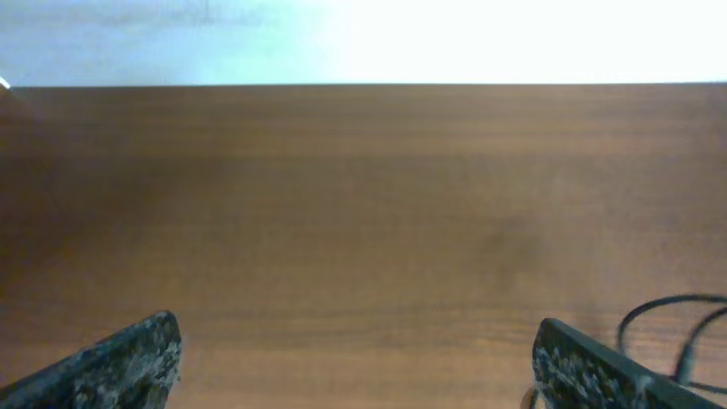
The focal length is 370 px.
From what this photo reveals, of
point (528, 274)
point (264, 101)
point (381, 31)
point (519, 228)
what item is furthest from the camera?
point (264, 101)

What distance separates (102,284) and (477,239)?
19.17 inches

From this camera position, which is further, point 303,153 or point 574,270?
point 303,153

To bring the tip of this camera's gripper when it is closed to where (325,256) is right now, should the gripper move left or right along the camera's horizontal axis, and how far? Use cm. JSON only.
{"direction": "left", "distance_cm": 5.0}

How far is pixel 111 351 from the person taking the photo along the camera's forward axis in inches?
2.75

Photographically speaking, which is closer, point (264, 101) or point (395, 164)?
point (395, 164)

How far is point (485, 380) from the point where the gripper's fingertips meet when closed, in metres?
0.37

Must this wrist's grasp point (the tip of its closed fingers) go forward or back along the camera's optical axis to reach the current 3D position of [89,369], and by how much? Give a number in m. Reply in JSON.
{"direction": "back", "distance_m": 0.032}

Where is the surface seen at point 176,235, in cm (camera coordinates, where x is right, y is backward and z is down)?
(-25.4, -49.7, 4.1)

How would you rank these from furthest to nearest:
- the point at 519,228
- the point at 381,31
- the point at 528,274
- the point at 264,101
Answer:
the point at 264,101, the point at 381,31, the point at 519,228, the point at 528,274

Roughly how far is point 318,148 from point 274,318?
0.26 metres

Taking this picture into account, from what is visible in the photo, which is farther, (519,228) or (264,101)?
(264,101)

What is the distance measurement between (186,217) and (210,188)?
0.05 m

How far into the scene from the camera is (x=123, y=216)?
51.4 cm

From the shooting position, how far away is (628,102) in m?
0.59

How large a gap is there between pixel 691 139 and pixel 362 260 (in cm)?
53.6

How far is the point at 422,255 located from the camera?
1.565ft

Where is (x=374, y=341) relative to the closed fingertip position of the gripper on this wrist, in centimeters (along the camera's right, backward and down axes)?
(1.2, -33.1, 12.4)

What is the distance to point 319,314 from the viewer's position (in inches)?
17.45

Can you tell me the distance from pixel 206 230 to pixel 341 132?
9.65 inches

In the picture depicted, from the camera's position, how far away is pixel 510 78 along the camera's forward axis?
61.4 centimetres

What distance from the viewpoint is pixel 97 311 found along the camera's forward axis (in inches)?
17.71

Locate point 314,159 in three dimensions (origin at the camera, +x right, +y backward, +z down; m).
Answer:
(-0.075, -0.554, -0.068)

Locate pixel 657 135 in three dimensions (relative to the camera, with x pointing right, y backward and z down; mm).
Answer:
(451, -562, -107)

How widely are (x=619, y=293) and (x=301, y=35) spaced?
55.4 centimetres

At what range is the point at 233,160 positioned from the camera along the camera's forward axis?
21.90 inches

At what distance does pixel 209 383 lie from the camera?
1.339 feet
